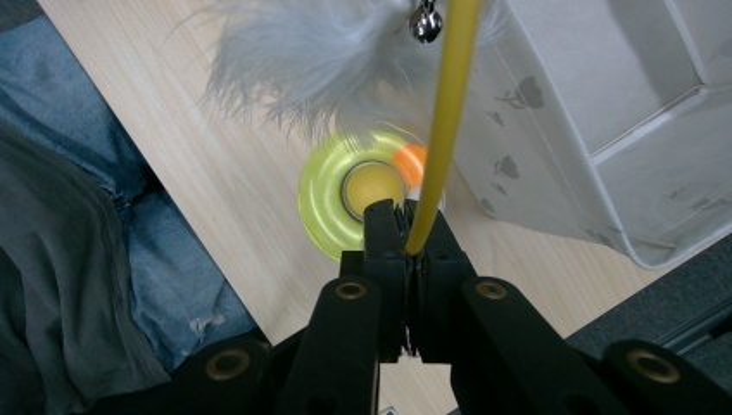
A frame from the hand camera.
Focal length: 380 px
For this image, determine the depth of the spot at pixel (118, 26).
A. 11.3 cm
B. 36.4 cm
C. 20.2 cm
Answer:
B
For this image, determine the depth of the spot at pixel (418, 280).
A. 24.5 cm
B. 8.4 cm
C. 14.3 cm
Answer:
B
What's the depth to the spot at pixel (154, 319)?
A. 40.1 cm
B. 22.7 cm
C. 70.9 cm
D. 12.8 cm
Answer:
A
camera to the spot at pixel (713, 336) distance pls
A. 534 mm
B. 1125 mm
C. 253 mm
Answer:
B
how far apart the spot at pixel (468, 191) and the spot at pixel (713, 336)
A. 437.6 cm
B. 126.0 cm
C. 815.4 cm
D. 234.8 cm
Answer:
B
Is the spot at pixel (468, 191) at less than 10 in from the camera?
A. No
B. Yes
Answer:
A
